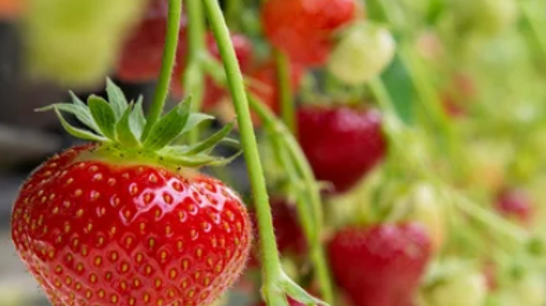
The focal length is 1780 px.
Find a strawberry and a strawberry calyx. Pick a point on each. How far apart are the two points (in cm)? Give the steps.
Strawberry: at (130, 233), depth ≈ 30.0 cm
Strawberry calyx: at (137, 135), depth ≈ 30.1 cm
Offset across the image ≈ 1.7 cm
Depth offset = 30.1 - 30.0 = 0.1 cm
Total distance = √(offset across the image² + depth offset²) = √(1.7² + 0.1²) = 1.7 cm
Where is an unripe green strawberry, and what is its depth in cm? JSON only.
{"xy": [453, 297], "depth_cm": 45.5}
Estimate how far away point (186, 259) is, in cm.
30.3
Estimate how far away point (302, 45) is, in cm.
40.7
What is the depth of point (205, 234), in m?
0.303
